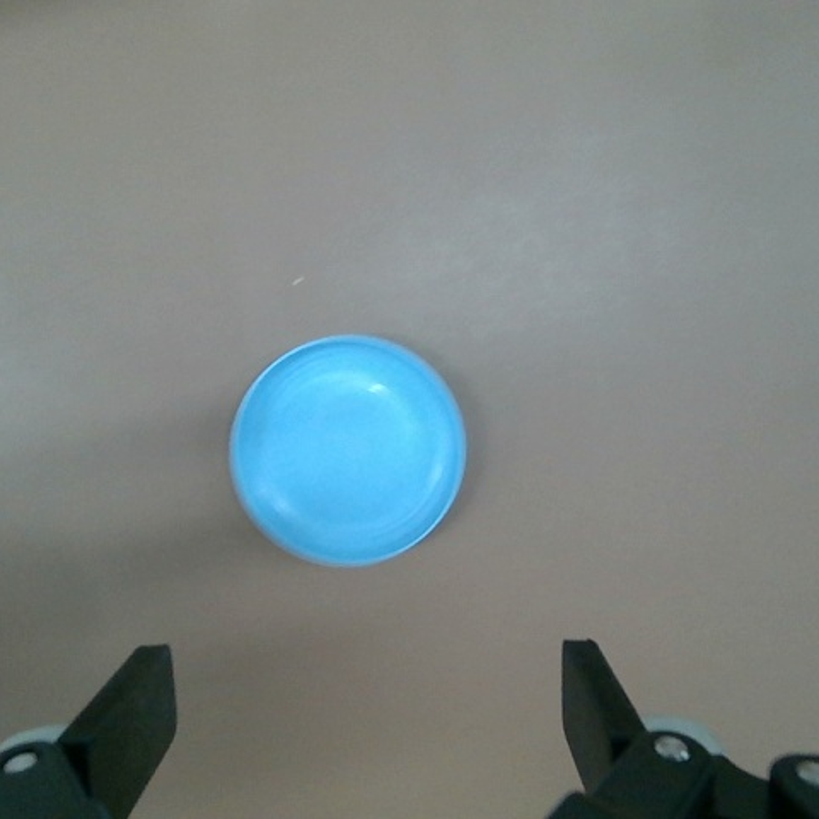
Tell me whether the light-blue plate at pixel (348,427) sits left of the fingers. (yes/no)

yes

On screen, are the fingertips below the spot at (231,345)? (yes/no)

yes

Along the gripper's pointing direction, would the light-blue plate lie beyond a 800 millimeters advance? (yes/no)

no

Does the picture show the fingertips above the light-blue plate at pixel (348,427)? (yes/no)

no

